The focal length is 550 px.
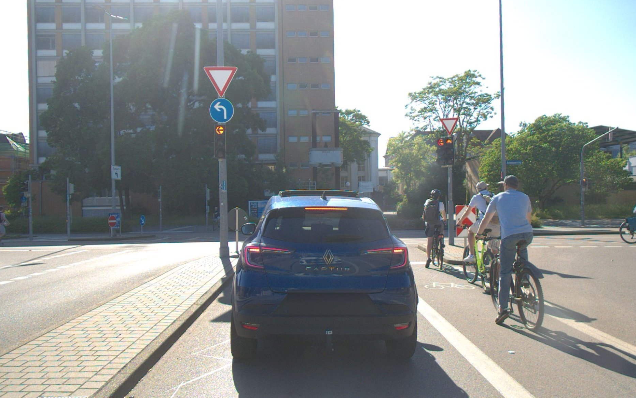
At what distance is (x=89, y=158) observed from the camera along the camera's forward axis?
172 ft

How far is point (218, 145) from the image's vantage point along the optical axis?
53160 millimetres

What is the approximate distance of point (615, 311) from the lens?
771cm

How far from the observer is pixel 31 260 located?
653 inches

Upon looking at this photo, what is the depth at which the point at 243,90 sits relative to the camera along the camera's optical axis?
177ft

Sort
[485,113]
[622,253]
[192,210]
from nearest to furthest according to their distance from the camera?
1. [622,253]
2. [192,210]
3. [485,113]

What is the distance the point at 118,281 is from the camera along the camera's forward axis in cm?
1063

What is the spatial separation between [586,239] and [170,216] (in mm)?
45111

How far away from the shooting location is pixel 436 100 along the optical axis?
73.5 meters

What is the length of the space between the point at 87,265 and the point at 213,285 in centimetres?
646

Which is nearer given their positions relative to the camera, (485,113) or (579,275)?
(579,275)

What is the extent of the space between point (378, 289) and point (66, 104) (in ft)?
168

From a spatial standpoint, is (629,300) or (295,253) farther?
(629,300)

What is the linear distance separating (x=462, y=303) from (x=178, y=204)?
4602 centimetres

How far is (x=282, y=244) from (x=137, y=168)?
4613 centimetres

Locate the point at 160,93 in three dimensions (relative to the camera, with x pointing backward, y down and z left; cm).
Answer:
(-4994, -906, 1428)

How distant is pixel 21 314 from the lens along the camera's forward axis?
762 cm

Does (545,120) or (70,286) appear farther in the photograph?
(545,120)

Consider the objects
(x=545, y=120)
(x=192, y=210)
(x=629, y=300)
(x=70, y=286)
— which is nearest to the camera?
(x=629, y=300)

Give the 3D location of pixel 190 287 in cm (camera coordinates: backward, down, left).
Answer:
(-893, 136, 207)

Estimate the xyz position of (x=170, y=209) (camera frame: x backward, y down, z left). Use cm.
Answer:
(-6369, 111, 1700)

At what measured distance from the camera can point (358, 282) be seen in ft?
15.9

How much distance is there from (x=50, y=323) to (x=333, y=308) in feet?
13.6
